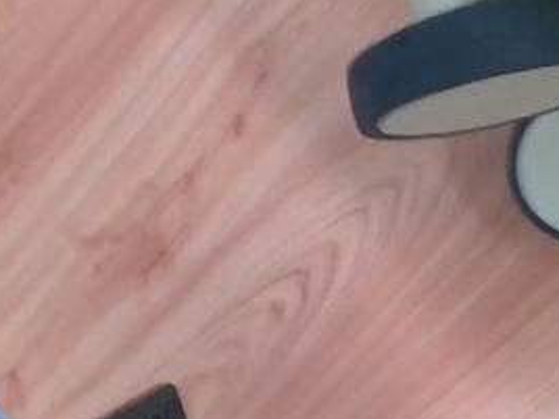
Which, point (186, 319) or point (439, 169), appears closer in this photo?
point (439, 169)

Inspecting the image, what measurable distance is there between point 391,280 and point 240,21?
4.82 inches

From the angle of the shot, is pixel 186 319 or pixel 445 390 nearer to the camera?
pixel 445 390

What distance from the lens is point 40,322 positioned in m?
0.423

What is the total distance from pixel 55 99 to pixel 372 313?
17.2 cm

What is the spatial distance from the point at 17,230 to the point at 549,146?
0.246 metres

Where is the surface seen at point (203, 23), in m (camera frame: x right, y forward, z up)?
(-0.029, 0.391, 0.076)

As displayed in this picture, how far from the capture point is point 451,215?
34.5 cm

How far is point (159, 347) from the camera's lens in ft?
1.305

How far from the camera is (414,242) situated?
1.152 ft

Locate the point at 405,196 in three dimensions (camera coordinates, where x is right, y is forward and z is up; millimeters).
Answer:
(50, 353, 5)

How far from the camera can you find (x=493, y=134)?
1.112 feet

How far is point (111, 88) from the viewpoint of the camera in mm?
409

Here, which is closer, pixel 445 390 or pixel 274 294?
pixel 445 390

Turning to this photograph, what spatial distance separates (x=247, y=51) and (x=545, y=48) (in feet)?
0.683

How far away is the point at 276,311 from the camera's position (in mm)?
375

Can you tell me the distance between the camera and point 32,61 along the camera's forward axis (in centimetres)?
42.6

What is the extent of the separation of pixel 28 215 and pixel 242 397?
0.425 feet

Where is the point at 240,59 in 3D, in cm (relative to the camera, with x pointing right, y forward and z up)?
(-1.4, 38.4, 6.0)

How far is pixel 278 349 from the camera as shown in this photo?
37.5 cm

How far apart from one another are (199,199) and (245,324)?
0.056m
